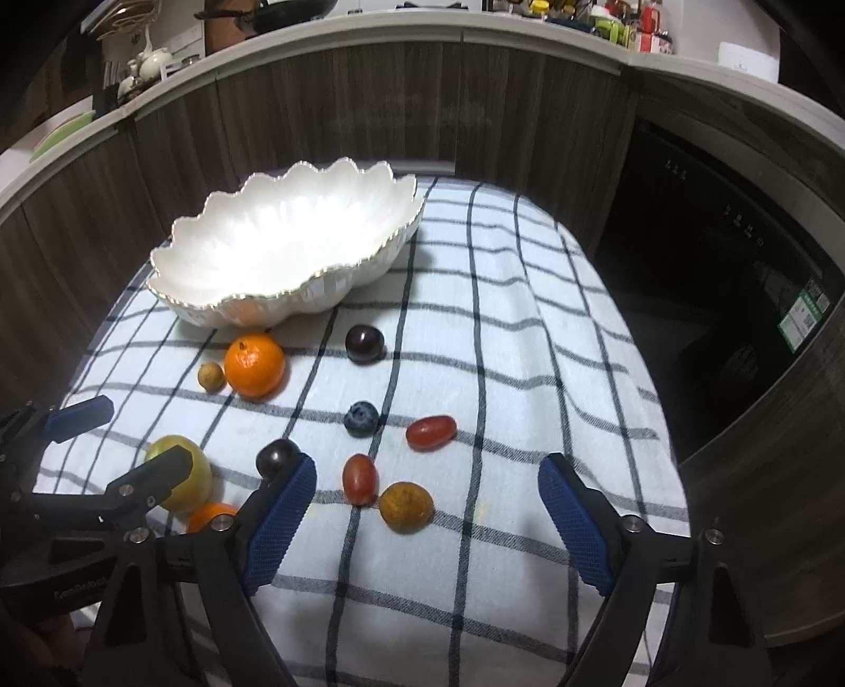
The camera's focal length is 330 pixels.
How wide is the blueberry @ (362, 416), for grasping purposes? Approx. 20 mm
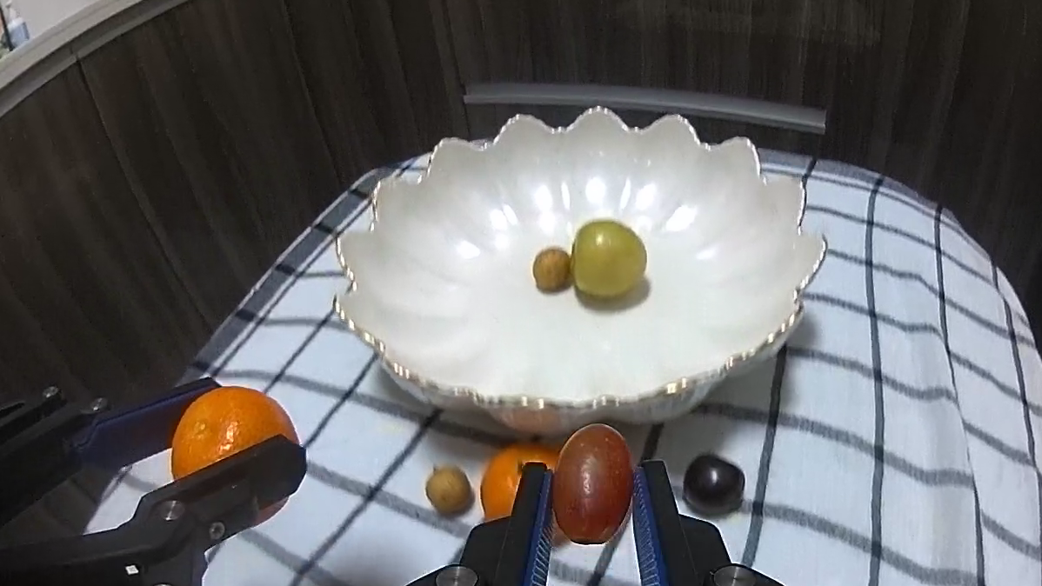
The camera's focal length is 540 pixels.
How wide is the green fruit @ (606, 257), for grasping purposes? Approx. 44 mm
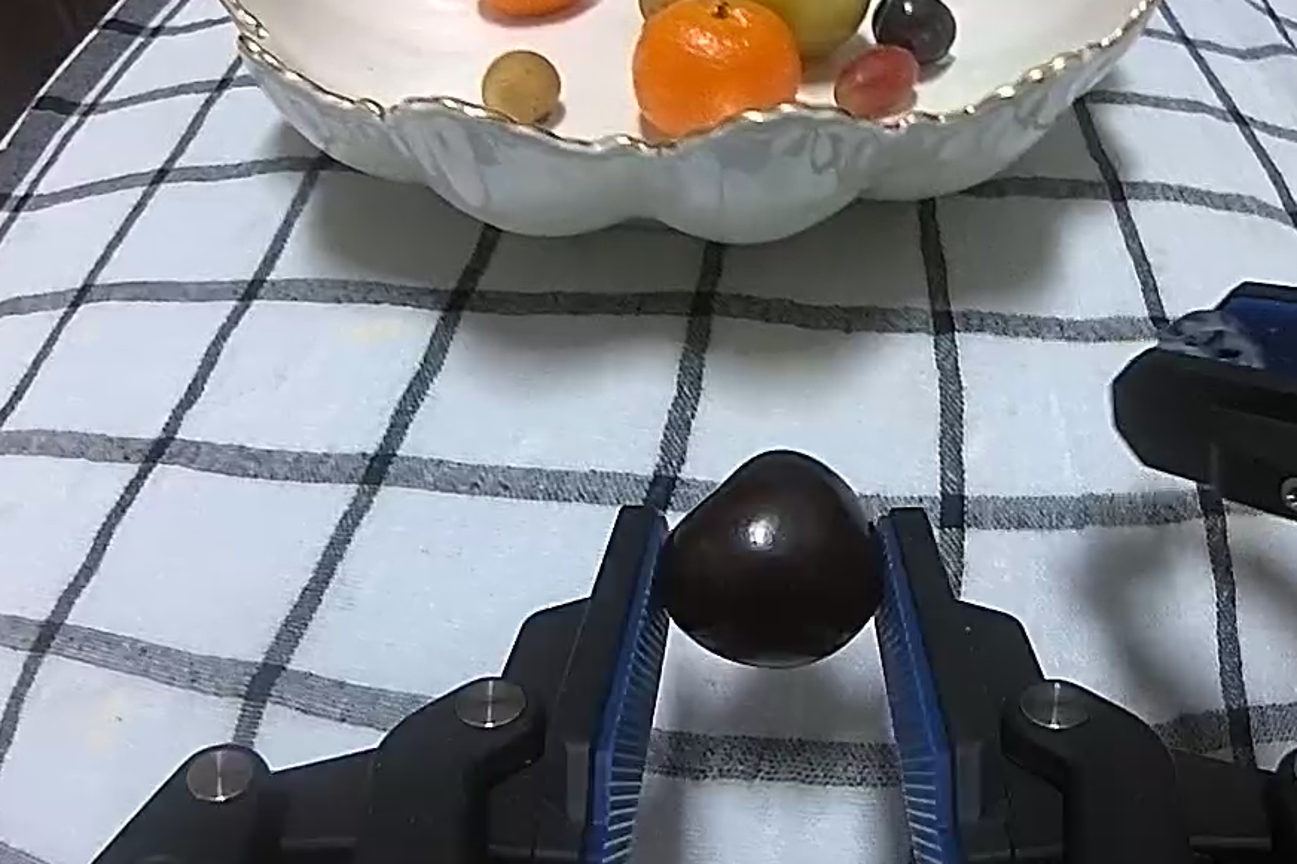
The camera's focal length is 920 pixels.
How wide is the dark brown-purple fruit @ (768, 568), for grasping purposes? Approx. 27 mm
